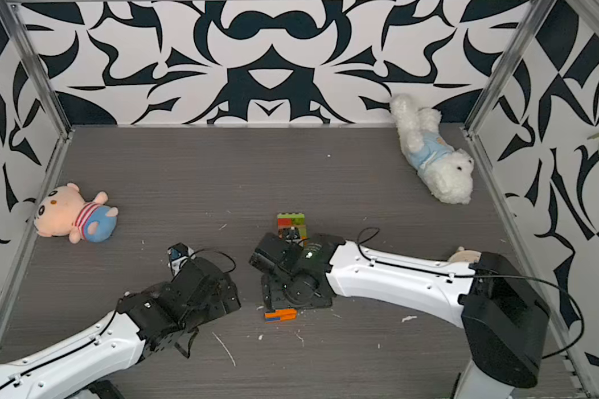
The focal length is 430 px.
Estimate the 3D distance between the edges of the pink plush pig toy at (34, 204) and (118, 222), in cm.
18.7
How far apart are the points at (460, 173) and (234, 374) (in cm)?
67.4
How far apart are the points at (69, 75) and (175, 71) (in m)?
0.29
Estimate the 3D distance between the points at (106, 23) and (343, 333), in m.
0.87
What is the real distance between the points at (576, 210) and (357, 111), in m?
0.56
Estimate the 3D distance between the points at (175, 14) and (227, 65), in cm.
18.8
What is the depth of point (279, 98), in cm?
119.7
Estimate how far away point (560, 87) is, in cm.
92.9
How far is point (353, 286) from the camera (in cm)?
57.2
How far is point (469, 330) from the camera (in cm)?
45.6
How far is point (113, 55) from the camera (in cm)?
109.4
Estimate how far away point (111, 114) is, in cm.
124.8
